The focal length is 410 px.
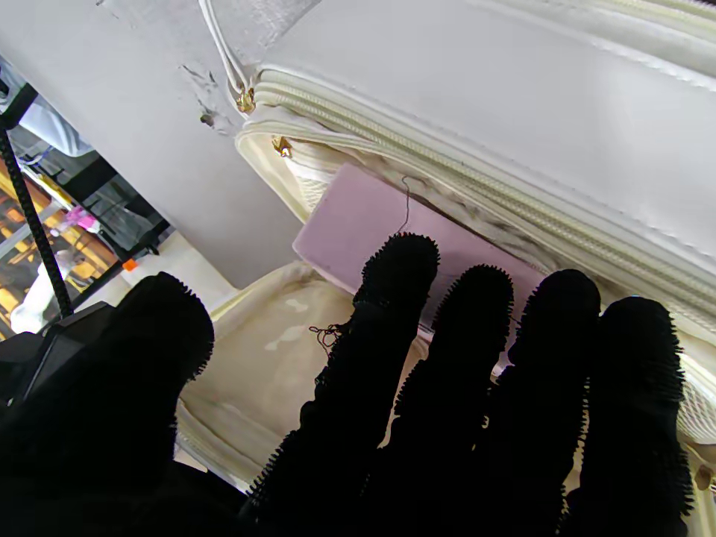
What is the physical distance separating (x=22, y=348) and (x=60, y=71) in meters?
0.588

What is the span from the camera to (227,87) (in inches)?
13.54

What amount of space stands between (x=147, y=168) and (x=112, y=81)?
20.0 centimetres

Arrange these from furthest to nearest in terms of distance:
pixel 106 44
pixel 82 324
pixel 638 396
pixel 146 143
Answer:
pixel 146 143 > pixel 106 44 > pixel 82 324 > pixel 638 396

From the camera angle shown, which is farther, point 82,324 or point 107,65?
point 107,65

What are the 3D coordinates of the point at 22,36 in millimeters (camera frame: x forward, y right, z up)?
(562, -435, 301)

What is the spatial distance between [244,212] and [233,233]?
0.379 ft

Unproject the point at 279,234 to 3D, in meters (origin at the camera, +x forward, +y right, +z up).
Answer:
(0.532, -0.099, 0.042)

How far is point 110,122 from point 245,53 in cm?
42.2

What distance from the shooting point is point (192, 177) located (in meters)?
0.575

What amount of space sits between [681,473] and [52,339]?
184 mm

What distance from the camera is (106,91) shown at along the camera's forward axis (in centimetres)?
52.6

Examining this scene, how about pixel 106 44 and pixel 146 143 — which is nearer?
pixel 106 44

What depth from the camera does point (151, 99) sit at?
1.508 ft

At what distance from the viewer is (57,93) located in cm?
66.4

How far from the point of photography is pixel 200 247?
89.7cm

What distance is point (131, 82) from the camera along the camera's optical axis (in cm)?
45.9

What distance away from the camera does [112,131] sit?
640 millimetres

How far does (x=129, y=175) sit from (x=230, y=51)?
58.2 cm

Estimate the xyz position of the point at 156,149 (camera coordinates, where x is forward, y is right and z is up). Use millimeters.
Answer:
(574, -271, 160)

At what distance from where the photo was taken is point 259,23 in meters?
0.264

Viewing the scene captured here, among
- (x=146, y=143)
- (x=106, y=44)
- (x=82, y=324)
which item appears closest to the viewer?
(x=82, y=324)

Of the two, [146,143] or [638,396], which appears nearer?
[638,396]
